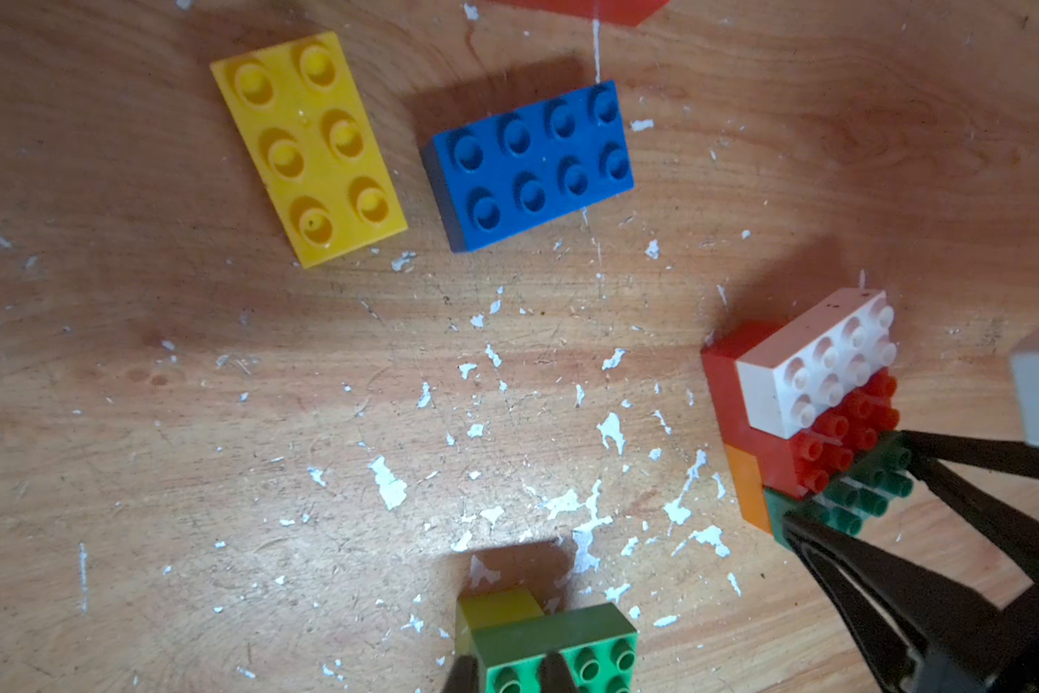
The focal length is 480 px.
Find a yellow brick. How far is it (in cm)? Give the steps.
Location: (286, 86)
Opposite edges: (256, 166), (368, 124)
Size in pixels = √((368 - 256)² + (166 - 124)²) = 120 px
Actual size ≈ 3.1 cm
Depth = focal length × actual size / size in pixels = 480 × 3.1 / 120 = 12.4 cm
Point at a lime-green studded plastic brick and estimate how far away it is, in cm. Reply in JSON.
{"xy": [593, 634], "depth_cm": 18.4}
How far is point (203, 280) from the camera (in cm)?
13.9
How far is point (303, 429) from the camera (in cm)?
15.9
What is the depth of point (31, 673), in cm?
14.5
